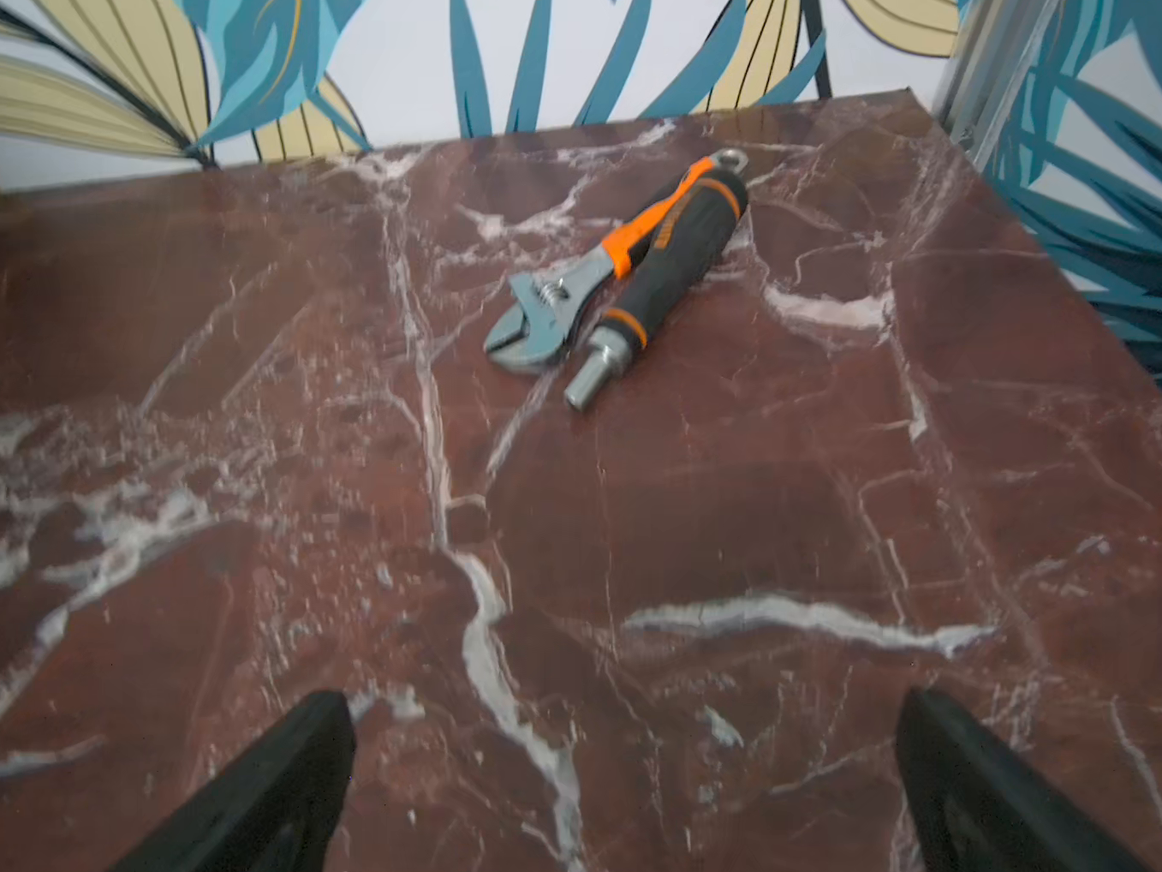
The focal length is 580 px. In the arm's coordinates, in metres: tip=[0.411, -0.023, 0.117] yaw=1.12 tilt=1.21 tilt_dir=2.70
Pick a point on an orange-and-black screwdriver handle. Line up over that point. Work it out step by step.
Orange-and-black screwdriver handle: pixel (673, 257)
Spot straight below the gripper: (634, 833)
Gap right in the picture ≈ 0.021 m
Gap up in the picture ≈ 0.211 m
Picture right, in the arm's axes = (cos(yaw), sin(yaw)) = (cos(1.12), sin(1.12)) = (0.436, 0.900)
Picture up, in the arm's axes = (-sin(yaw), cos(yaw)) = (-0.900, 0.436)
Move = gap right · picture right + gap up · picture up = 0.021 · (0.436, 0.900) + 0.211 · (-0.900, 0.436) = (-0.181, 0.111) m
Target = tip + move = (0.411, -0.023) + (-0.181, 0.111) = (0.230, 0.088) m
Length of the move = √((-0.181)² + 0.111²) = 0.212 m
Lined up to begin with (within 0.02 m)? 0.212 ≥ 0.02, so no
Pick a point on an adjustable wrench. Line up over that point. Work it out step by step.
Adjustable wrench: pixel (549, 311)
Spot straight below the gripper: (634, 833)
Gap right in the picture ≈ -0.040 m
Gap up in the picture ≈ 0.194 m
Picture right, in the arm's axes = (cos(yaw), sin(yaw)) = (cos(1.12), sin(1.12)) = (0.436, 0.900)
Picture up, in the arm's axes = (-sin(yaw), cos(yaw)) = (-0.900, 0.436)
Move = gap right · picture right + gap up · picture up = -0.040 · (0.436, 0.900) + 0.194 · (-0.900, 0.436) = (-0.192, 0.049) m
Target = tip + move = (0.411, -0.023) + (-0.192, 0.049) = (0.219, 0.026) m
Length of the move = √((-0.192)² + 0.049²) = 0.198 m
Lined up to begin with (within 0.02 m)? 0.198 ≥ 0.02, so no
